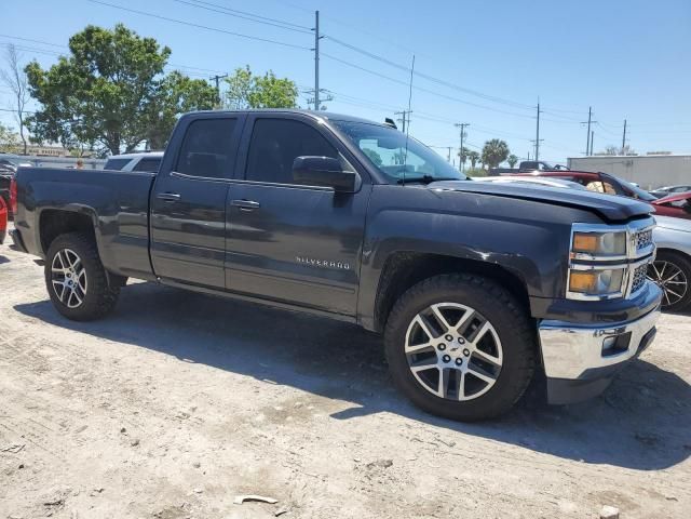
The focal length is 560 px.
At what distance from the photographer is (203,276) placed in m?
4.53

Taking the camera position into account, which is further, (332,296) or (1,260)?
(1,260)

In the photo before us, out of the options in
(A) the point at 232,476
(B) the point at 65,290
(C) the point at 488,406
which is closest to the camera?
(A) the point at 232,476

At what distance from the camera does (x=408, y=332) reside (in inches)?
140

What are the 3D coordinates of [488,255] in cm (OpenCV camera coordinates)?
(83, -2, 325)

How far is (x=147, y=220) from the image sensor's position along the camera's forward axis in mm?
4742

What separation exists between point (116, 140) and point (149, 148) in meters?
3.06

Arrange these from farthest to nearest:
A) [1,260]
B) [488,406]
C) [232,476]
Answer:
[1,260]
[488,406]
[232,476]

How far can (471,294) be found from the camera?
3.34 metres

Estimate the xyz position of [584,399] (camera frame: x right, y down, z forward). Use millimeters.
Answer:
(1390, 813, 3248)

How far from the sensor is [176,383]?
4.02 metres

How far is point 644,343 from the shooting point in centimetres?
343

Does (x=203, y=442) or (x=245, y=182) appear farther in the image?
(x=245, y=182)

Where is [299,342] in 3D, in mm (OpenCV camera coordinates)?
(-406, 731, 4945)

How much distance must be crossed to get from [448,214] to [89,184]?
3.46 meters

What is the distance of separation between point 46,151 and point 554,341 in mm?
60626

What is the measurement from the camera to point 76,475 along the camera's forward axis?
2.83 meters

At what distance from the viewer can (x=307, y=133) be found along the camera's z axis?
419 cm

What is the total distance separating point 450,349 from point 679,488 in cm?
135

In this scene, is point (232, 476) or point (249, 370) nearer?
point (232, 476)

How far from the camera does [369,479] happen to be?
2.84m

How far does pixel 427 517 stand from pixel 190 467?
1.24 m

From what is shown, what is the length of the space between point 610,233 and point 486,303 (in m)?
0.78
